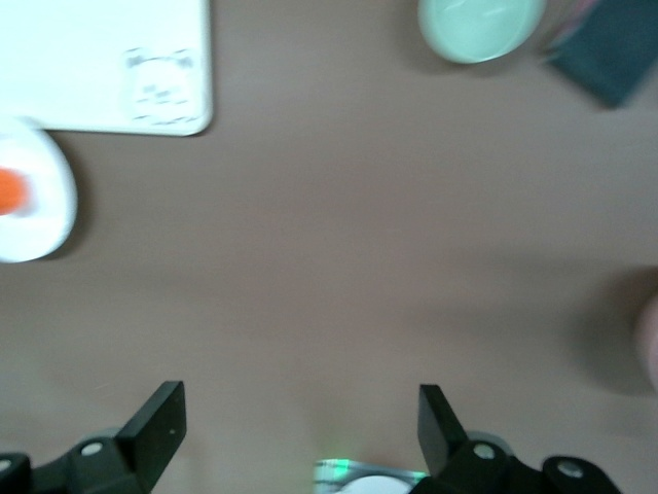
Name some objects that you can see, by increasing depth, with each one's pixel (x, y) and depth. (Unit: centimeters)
light green bowl: [459, 31], 48.0 cm
white cutting board: [118, 66], 54.7 cm
orange object: [13, 189], 58.0 cm
white plate: [36, 230], 61.3 cm

